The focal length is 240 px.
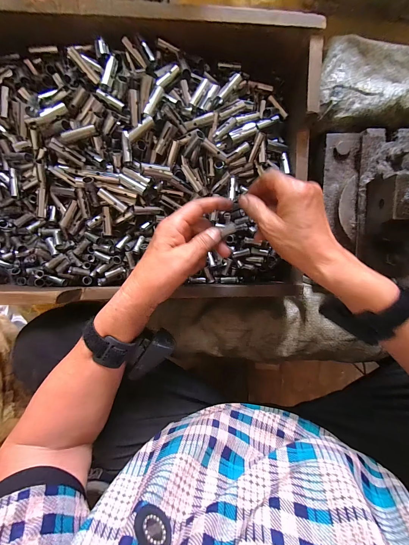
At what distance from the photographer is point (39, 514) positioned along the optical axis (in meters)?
0.211

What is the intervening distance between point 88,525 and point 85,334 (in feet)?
0.536

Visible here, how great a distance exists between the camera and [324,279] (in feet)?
0.803

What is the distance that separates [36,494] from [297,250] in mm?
332

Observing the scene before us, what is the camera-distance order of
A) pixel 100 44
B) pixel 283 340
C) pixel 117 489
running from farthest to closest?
1. pixel 283 340
2. pixel 100 44
3. pixel 117 489

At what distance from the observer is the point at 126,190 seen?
0.304m

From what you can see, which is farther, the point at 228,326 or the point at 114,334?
the point at 228,326

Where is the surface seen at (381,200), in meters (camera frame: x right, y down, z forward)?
(0.214, -0.087, 0.296)

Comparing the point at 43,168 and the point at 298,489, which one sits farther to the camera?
the point at 43,168

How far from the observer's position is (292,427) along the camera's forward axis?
12.81 inches

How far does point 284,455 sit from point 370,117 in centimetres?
43.4

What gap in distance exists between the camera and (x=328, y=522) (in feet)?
0.645

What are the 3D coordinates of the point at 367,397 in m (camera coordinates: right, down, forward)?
(0.262, 0.201, 0.393)

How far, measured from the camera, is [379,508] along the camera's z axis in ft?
0.748

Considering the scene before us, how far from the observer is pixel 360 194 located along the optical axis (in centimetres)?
32.8

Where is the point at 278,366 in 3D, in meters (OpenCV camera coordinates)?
(0.251, 0.322, 0.831)

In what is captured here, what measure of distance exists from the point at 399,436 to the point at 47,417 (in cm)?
45.6

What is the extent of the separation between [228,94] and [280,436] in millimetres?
435

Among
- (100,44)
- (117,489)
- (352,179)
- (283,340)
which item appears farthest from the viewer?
(283,340)

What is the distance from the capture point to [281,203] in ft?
0.823

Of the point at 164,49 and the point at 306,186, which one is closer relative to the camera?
the point at 306,186

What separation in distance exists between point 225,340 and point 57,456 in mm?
249

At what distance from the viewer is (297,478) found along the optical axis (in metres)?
0.231
